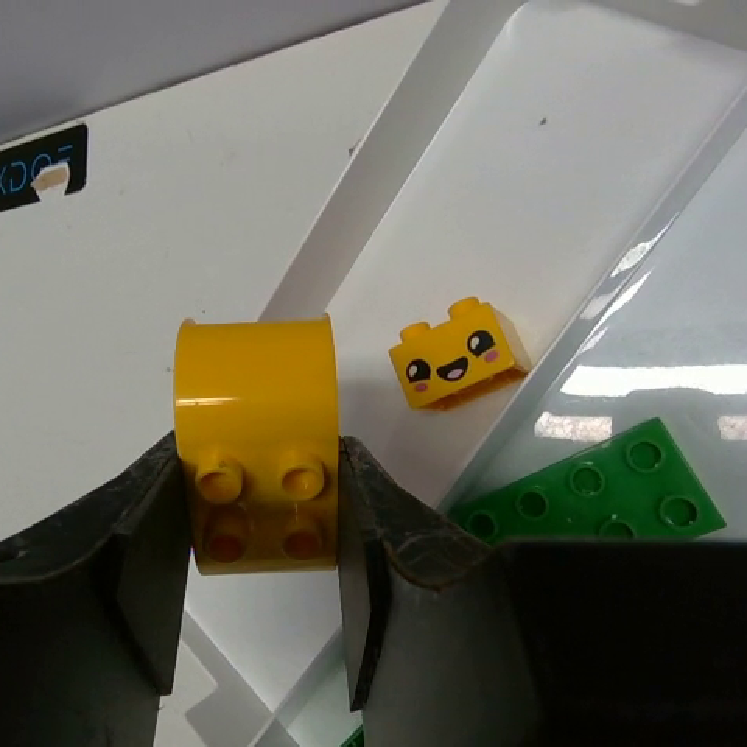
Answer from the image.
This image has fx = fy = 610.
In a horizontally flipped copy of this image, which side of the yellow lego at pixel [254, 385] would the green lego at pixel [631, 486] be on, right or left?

Left

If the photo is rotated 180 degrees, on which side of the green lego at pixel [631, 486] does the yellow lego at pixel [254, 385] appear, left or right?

Right

